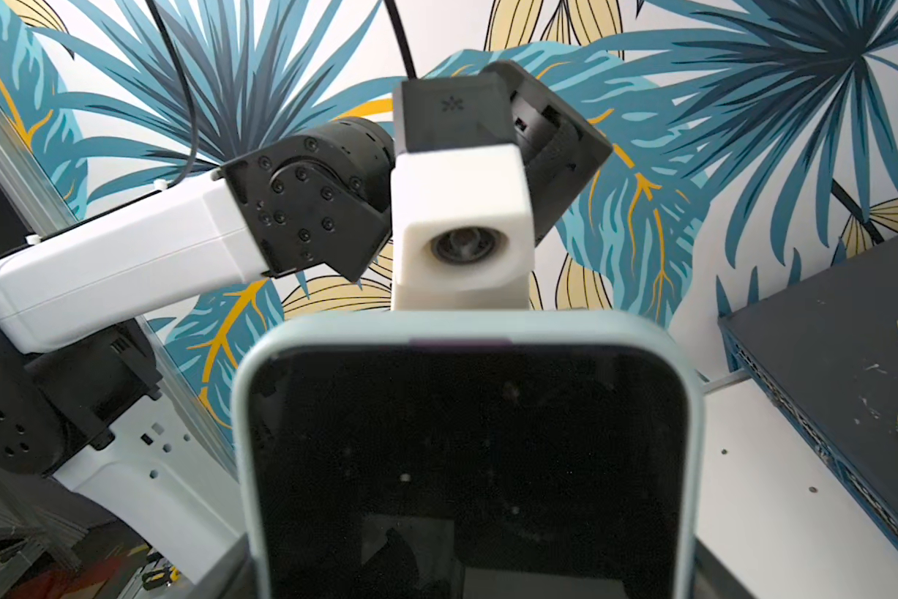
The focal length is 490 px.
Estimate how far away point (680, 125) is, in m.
0.568
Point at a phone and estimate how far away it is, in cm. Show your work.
Pixel: (470, 456)
Edge pixels: (246, 515), (694, 515)
Span in the image = 694 - 246 = 448 px
Real span ≈ 7.1 cm
Depth = focal length * real span / span in the image = 490 * 7.1 / 448 = 7.8 cm
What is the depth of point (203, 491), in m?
0.351
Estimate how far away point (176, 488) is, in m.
0.339
